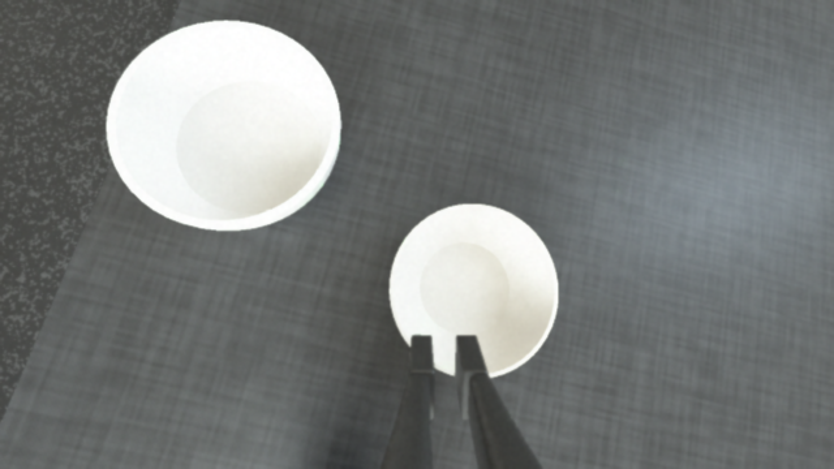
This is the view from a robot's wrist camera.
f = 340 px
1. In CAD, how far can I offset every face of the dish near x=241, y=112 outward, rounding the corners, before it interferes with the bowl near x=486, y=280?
0.063 meters
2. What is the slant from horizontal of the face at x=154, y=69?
83°
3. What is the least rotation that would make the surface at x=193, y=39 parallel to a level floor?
84°
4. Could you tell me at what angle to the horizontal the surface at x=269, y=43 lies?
83°
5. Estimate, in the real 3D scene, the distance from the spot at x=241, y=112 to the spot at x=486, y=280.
0.212 meters
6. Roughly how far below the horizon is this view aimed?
80°
